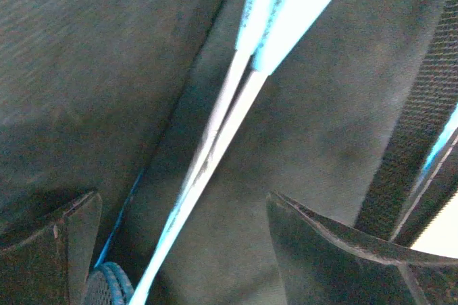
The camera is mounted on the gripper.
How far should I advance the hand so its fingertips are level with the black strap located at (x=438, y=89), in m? 0.036 metres.
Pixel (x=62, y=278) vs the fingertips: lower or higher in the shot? Lower.
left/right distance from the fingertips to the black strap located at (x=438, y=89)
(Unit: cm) 12.5 centimetres right.
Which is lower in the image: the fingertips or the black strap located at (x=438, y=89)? The fingertips.
